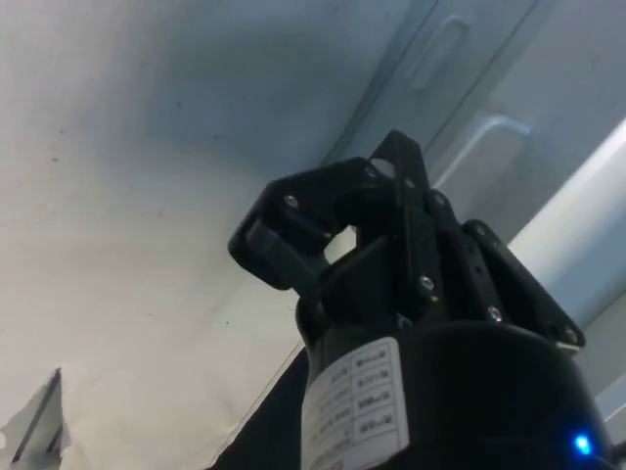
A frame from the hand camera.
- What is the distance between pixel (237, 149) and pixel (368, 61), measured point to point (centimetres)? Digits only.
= 14
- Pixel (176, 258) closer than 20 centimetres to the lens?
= no
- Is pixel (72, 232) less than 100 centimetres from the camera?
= yes
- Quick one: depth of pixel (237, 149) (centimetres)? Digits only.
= 52
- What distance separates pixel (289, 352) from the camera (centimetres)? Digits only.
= 95
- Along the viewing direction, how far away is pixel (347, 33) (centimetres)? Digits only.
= 49
